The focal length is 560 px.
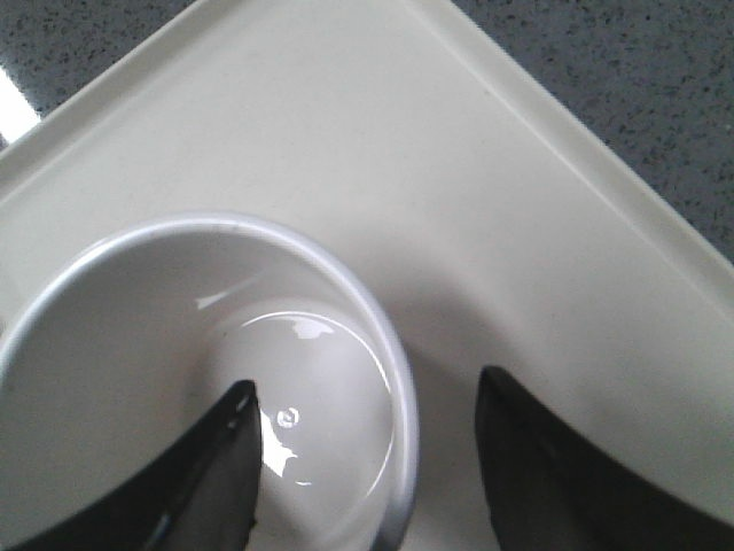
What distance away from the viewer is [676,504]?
0.067 m

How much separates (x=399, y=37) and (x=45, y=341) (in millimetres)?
171

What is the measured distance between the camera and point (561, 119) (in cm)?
20.5

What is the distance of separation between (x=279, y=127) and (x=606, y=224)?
12.9cm

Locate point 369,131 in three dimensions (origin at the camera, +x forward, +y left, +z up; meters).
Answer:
(0.222, -0.002, 0.051)

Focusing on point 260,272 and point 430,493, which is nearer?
point 260,272

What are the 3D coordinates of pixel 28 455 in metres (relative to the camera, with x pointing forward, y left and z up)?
(0.132, 0.078, -0.045)

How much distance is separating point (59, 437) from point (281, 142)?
0.431ft

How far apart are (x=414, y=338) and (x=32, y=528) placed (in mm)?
123

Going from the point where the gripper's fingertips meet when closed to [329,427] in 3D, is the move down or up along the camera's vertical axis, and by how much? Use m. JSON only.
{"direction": "down", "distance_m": 0.026}

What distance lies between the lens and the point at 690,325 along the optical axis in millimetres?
192

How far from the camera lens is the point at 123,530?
0.066m

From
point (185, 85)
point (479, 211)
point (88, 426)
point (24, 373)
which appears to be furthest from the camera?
point (185, 85)

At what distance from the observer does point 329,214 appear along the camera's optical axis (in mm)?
217

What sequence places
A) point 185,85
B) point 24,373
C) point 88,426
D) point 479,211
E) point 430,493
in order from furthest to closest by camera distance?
point 185,85, point 479,211, point 430,493, point 88,426, point 24,373

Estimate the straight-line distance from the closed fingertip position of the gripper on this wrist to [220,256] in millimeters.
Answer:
62

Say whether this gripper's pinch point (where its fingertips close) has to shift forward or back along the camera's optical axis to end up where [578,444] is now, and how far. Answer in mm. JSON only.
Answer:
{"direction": "back", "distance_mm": 34}

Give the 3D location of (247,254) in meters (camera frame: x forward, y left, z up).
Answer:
(0.148, 0.030, 0.002)

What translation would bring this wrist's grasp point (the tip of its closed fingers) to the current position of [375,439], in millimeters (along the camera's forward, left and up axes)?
(79, -1, -29)

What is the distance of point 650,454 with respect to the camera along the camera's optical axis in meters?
0.185

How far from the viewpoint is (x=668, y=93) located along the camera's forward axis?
0.701ft

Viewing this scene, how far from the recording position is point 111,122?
0.776 ft

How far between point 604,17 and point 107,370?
218 millimetres

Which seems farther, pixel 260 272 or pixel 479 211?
pixel 479 211

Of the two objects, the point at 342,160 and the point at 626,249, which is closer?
the point at 626,249

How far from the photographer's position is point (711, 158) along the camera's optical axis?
0.676ft

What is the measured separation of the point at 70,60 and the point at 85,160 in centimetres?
5.0
